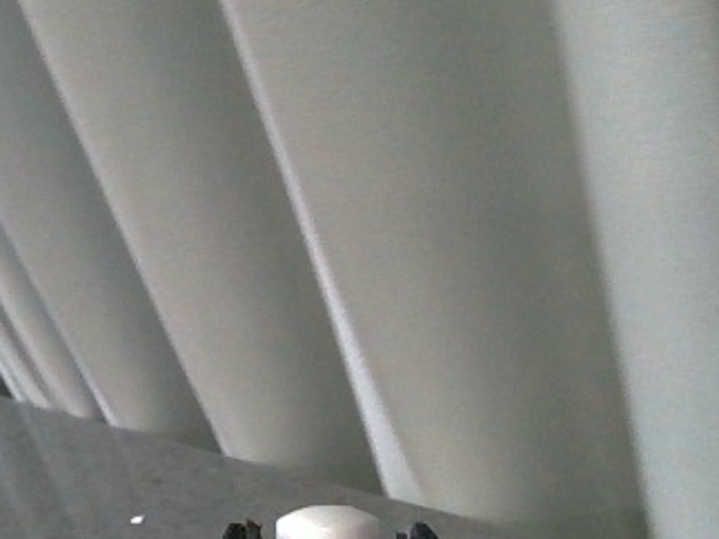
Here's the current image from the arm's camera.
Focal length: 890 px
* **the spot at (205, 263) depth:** 0.506 m
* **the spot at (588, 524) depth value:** 0.457 m
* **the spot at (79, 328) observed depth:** 0.621 m
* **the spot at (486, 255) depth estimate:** 0.414 m
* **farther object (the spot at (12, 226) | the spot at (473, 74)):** The spot at (12, 226)
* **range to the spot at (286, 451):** 0.552 m
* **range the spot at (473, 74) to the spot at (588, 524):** 0.233 m
